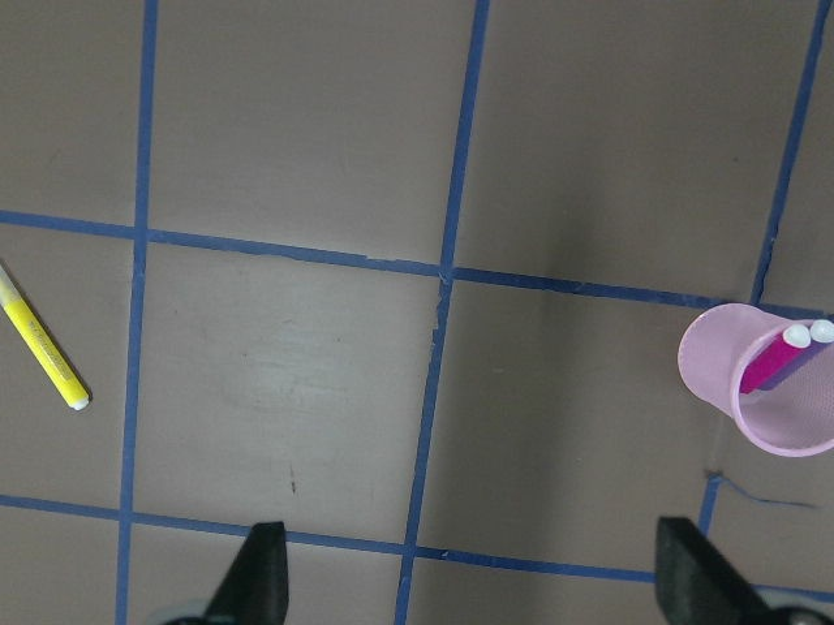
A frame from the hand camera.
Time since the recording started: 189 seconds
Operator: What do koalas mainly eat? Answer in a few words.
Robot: Mostly eucalyptus leaves.
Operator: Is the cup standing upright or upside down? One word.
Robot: Sideways
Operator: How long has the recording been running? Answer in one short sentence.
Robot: It has been running for 189 seconds.
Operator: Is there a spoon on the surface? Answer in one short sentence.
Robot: No, there isn't a spoon in view.
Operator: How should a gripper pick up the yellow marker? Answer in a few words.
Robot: Grip across its middle, gently.
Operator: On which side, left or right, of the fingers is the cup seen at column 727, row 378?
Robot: Right
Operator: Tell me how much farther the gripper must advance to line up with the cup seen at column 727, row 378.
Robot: 228 mm
